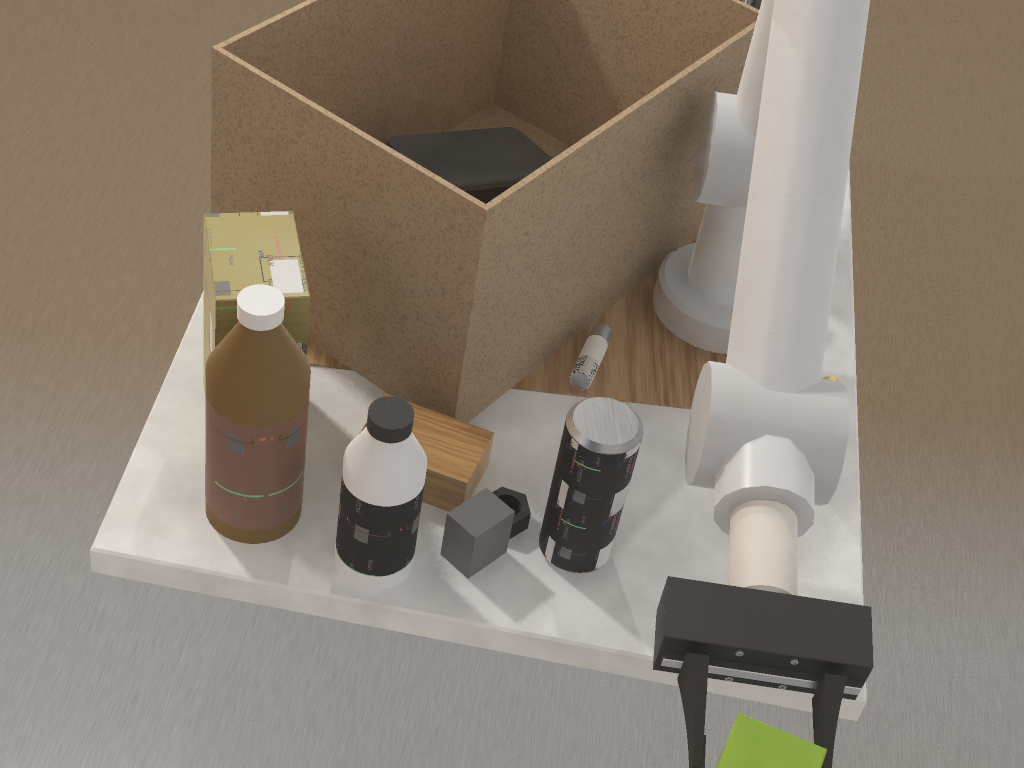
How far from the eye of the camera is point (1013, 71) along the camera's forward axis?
356.9 cm

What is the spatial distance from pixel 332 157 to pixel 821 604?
0.47 m

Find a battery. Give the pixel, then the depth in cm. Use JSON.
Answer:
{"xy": [591, 356], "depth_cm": 128.6}

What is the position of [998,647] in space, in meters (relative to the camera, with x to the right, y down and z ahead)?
(0.720, 0.390, 2.360)

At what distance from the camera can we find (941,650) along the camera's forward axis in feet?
7.68

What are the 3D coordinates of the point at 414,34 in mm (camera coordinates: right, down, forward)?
(-84, -301, 1374)

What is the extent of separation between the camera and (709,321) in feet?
4.31

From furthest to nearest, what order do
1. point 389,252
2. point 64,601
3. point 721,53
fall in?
point 64,601
point 721,53
point 389,252

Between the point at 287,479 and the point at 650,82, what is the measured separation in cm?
54.2

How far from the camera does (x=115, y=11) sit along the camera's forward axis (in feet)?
10.68

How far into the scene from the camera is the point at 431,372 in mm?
1202

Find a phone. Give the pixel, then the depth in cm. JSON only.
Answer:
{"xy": [474, 156], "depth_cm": 135.7}

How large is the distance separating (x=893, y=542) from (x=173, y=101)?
1.58m

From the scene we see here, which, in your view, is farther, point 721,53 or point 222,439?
point 721,53

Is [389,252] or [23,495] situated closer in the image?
[389,252]

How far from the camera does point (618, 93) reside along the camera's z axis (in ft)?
4.75

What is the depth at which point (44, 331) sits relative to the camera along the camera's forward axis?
2.56 meters

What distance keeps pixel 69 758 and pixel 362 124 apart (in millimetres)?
1042

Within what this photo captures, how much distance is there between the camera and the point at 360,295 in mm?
1209
